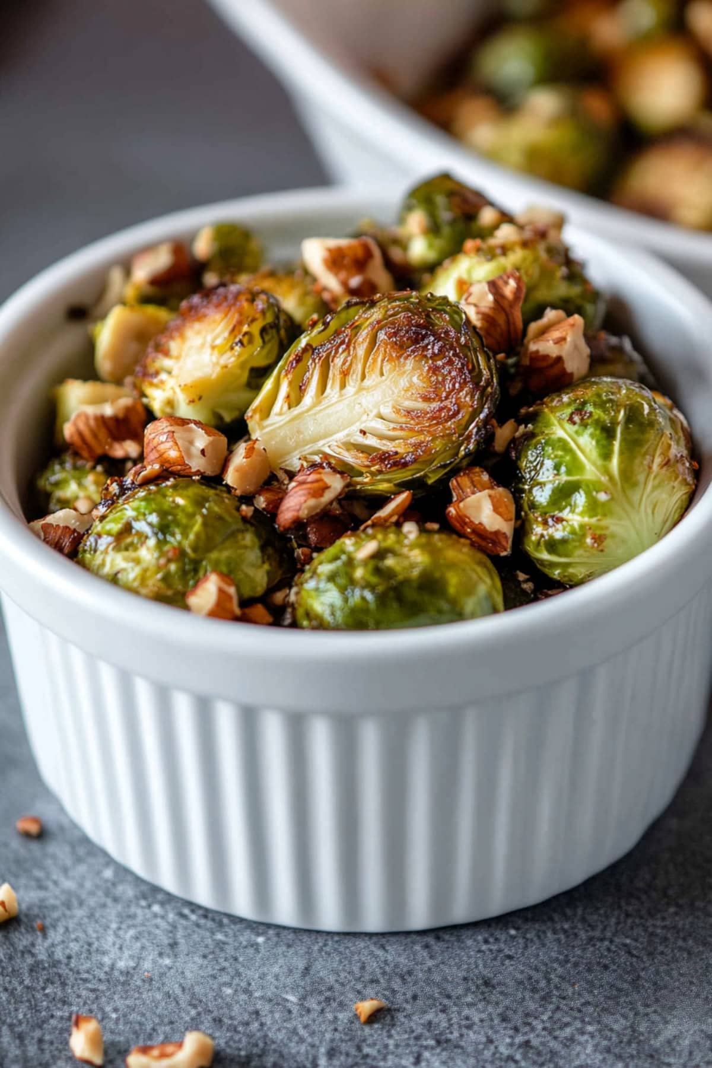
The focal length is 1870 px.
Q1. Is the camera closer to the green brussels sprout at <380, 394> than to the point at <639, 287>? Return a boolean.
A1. true

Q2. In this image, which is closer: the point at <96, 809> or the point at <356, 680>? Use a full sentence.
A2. Weighing the point at <96, 809> against the point at <356, 680> for camera distance, the nearer is the point at <356, 680>.

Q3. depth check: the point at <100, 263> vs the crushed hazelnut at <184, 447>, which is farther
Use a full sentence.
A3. As for the point at <100, 263> and the crushed hazelnut at <184, 447>, the farther away is the point at <100, 263>.

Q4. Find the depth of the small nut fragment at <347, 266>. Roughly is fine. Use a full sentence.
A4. Looking through the camera, the small nut fragment at <347, 266> is about 29 cm away.

